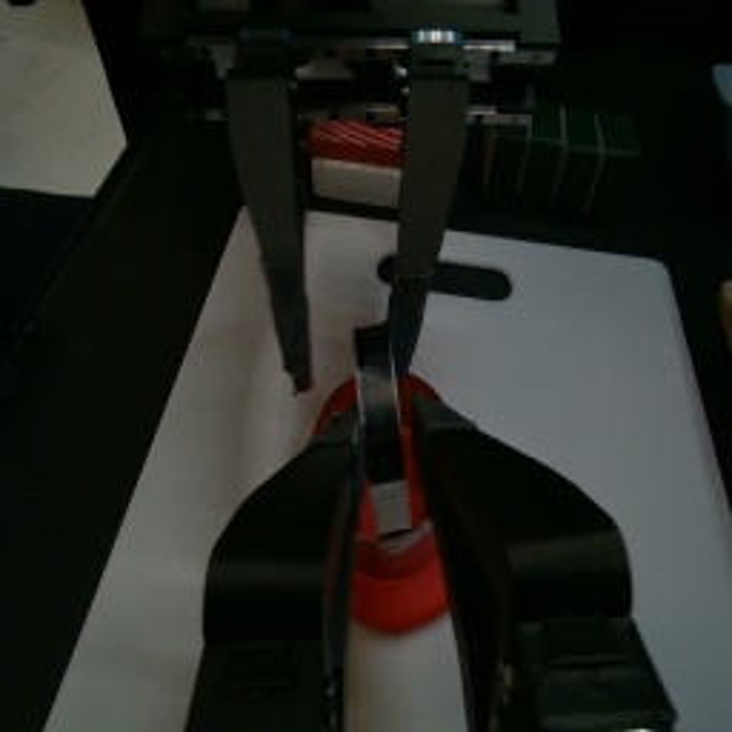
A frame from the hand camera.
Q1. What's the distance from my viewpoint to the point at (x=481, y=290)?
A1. Somewhere near 11.1 inches.

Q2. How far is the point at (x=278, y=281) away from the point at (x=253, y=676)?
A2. 4.5 inches

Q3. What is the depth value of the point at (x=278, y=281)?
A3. Roughly 6.5 inches from the viewpoint.

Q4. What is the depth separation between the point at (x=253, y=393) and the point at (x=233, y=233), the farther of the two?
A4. Roughly 2.3 inches farther from the camera.

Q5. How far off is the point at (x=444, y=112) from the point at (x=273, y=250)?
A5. Somewhere around 2.7 inches.

